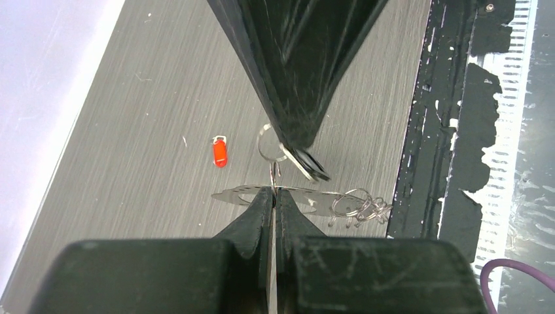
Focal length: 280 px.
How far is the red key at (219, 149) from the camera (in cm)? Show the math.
Physical size ≈ 5.9 cm
Opposite edges: (219, 135), (220, 167)
Size in the image = sqrt((220 - 219)^2 + (167 - 135)^2) = 32 px
Distance = focal length * physical size / size in the image = 280 * 5.9 / 32 = 51.6 cm
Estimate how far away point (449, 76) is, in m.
0.396
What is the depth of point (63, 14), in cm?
62.7
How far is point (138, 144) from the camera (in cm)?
57.3
